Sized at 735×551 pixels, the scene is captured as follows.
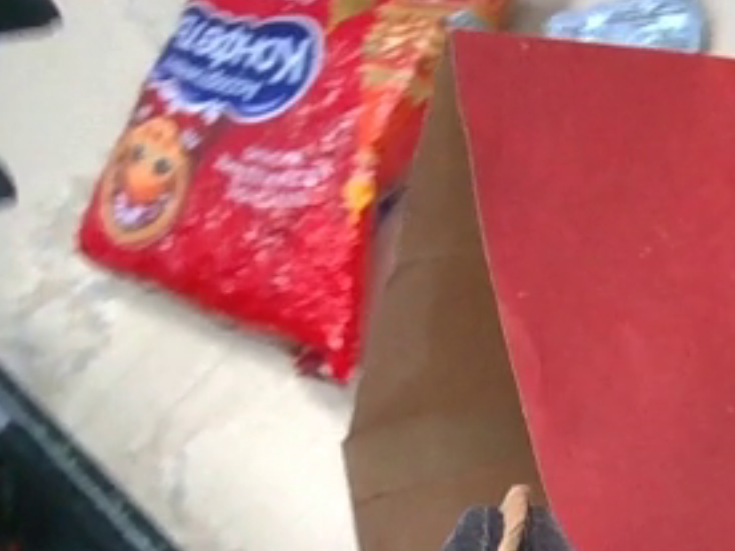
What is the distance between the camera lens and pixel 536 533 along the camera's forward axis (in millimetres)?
125

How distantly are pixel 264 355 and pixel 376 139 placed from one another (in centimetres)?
14.3

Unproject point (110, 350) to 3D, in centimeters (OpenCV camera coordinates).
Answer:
(-15.0, 4.6, 64.2)

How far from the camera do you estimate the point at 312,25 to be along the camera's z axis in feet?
1.797

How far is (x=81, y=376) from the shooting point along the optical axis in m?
0.648

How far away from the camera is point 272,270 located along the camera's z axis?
1.710 ft

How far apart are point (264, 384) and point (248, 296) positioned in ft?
0.202

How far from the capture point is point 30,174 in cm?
73.1

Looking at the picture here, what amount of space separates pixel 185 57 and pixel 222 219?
0.100m

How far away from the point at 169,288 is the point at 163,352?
0.188 feet

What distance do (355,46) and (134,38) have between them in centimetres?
23.7

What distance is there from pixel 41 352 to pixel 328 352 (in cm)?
24.5

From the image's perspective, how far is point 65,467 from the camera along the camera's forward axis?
622mm

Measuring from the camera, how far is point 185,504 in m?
0.575

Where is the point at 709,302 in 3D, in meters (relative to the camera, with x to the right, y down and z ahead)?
(0.073, 0.005, 0.219)

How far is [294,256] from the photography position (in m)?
0.515

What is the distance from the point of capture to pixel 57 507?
61.3 cm

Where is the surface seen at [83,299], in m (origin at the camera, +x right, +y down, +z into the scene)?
(-0.170, 0.017, 0.666)
